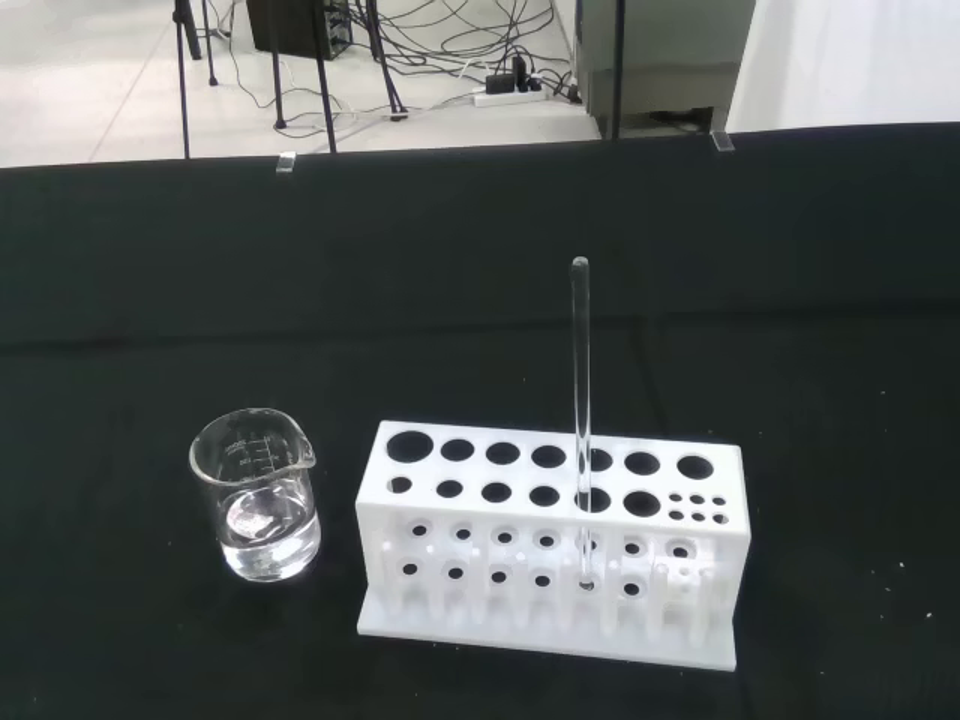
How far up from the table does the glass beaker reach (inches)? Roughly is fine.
It stands 4 in high.
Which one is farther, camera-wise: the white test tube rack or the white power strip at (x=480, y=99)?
Farther: the white power strip
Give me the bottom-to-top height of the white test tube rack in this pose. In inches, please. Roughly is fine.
Its top is 4 in up.
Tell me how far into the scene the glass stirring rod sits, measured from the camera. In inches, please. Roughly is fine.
The camera is 17 in from the glass stirring rod.
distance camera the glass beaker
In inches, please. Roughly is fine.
It's roughly 24 in from the lens.
